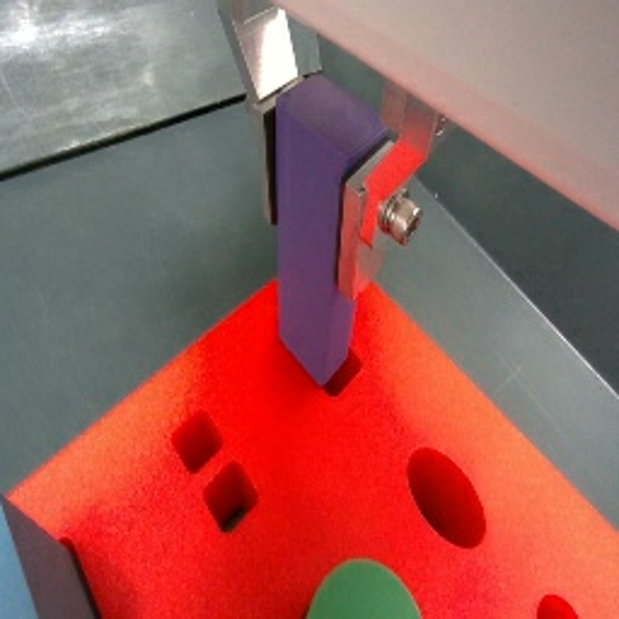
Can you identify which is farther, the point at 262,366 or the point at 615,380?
the point at 615,380

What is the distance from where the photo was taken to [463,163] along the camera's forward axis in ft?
1.057

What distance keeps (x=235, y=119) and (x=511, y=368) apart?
30.3 cm

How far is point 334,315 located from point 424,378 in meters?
0.060

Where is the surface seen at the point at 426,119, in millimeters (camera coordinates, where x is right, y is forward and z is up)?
(35, 105, 40)

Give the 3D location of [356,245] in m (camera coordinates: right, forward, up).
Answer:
(0.019, 0.134, 0.017)

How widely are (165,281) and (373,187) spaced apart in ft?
0.658

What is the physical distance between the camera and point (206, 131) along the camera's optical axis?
369mm

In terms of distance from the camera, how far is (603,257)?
25.1 cm

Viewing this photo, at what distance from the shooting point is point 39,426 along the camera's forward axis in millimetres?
218

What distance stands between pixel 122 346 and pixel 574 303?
31.7cm

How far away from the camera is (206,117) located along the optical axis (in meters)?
0.382

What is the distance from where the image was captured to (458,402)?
19.0cm

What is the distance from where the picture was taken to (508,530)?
16.2 centimetres

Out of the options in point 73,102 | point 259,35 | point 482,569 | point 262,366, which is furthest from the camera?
point 73,102

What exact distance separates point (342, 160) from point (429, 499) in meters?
0.144

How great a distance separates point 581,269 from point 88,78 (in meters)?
0.416

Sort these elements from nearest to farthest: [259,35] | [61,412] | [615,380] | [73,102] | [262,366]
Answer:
1. [259,35]
2. [262,366]
3. [61,412]
4. [615,380]
5. [73,102]

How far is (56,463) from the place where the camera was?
160 mm

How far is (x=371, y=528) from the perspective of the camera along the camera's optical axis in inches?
6.21

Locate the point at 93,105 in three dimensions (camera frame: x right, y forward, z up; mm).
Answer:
(-188, 335, 137)

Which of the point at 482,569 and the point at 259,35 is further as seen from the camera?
the point at 482,569

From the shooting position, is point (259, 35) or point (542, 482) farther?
point (542, 482)
